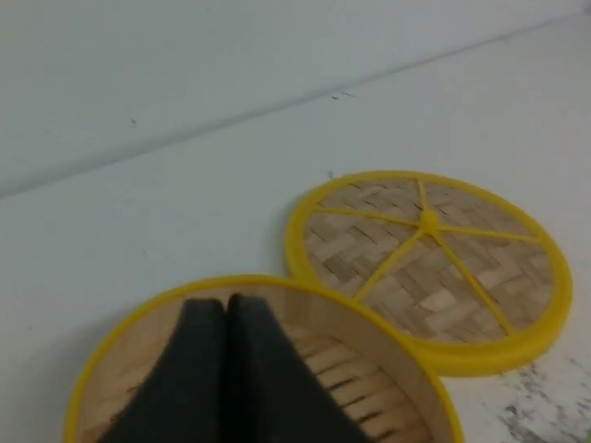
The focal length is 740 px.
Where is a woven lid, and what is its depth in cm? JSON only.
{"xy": [405, 237], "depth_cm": 58.9}
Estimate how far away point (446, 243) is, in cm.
58.1
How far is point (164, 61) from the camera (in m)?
0.717
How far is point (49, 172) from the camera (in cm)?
71.8
